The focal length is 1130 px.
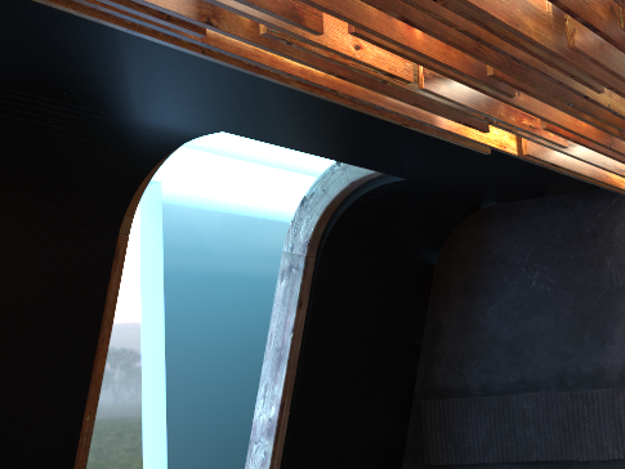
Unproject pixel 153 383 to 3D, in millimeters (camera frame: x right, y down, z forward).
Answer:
(-1022, 954, 7556)

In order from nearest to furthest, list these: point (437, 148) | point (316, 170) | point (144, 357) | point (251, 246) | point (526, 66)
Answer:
1. point (526, 66)
2. point (437, 148)
3. point (144, 357)
4. point (251, 246)
5. point (316, 170)

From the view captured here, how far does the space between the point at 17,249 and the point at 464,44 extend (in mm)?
2332

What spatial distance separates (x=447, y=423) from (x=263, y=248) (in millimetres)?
1871

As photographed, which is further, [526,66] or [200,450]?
[200,450]

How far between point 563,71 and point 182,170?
4.27 m

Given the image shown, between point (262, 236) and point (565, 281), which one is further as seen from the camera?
point (262, 236)

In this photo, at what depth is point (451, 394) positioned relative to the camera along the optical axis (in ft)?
26.6

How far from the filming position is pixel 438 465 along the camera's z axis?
810 cm

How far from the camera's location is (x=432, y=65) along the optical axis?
153 inches

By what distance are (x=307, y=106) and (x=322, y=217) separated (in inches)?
83.3

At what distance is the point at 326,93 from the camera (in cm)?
420

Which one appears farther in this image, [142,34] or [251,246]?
[251,246]

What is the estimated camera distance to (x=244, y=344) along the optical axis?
8.25 m

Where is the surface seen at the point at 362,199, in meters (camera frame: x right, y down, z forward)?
(0.31, -0.22, 6.90)

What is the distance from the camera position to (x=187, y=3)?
3222mm

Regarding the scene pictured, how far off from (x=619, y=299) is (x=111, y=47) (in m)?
4.65

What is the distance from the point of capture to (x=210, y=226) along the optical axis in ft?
26.5

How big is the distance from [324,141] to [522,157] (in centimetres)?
101

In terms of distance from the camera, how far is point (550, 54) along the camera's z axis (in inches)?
148

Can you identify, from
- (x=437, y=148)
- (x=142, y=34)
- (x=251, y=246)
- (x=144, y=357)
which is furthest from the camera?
(x=251, y=246)

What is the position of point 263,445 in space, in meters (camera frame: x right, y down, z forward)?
(-0.29, 1.25, 6.94)

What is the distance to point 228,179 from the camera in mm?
8312
